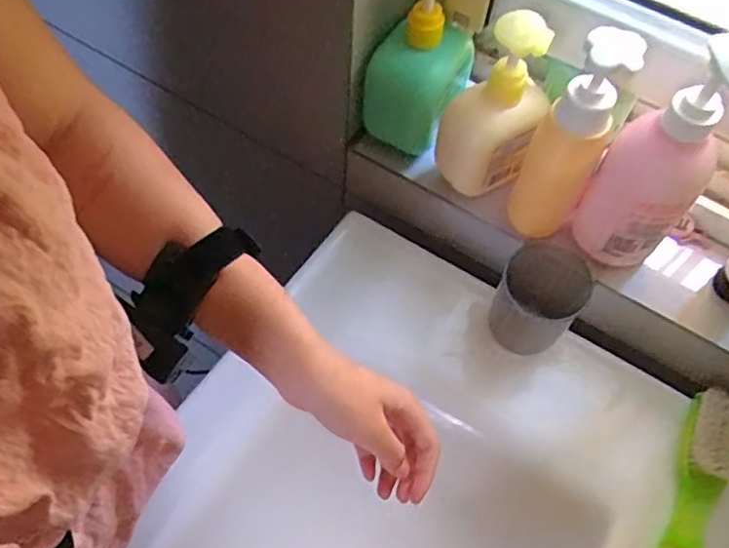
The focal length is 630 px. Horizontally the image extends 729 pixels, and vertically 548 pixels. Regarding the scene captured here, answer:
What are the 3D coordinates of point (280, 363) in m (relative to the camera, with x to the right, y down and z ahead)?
(-0.054, 0.058, 0.392)

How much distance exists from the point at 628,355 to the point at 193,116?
0.541 m

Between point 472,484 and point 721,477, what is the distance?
0.204 m

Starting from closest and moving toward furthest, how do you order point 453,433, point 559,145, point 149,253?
1. point 149,253
2. point 559,145
3. point 453,433

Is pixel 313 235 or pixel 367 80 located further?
pixel 313 235

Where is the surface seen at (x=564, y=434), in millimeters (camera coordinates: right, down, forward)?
(178, 145, 550)

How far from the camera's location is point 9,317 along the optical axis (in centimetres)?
20.7

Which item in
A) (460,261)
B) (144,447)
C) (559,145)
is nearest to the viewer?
(144,447)

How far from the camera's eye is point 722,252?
59.5 centimetres

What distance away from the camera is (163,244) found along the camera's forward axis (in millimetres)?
380

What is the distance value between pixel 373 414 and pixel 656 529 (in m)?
0.277

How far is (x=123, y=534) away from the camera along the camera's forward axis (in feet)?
1.389

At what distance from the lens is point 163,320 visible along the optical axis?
0.393 m

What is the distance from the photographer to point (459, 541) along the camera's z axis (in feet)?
1.833

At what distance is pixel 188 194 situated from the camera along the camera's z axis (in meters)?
0.389

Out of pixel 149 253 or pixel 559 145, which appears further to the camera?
pixel 559 145

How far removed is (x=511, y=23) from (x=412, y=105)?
0.436 feet

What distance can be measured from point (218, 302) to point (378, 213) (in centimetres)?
31.1

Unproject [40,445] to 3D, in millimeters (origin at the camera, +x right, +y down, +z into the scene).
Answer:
(-136, 72, 253)

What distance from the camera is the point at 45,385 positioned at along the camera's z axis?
9.23 inches

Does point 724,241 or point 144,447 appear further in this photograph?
point 724,241

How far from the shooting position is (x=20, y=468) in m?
0.245

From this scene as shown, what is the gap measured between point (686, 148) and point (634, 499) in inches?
11.00
